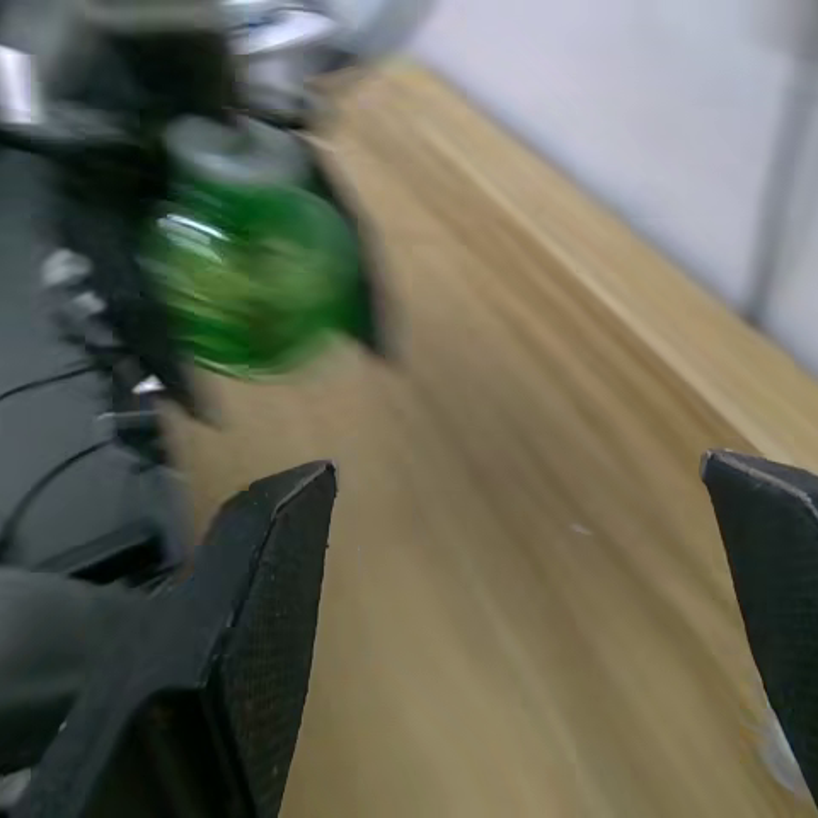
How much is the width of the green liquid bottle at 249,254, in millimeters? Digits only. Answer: 49
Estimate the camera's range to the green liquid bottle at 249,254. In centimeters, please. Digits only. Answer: 15.8
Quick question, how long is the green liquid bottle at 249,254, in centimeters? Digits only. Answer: 7.0
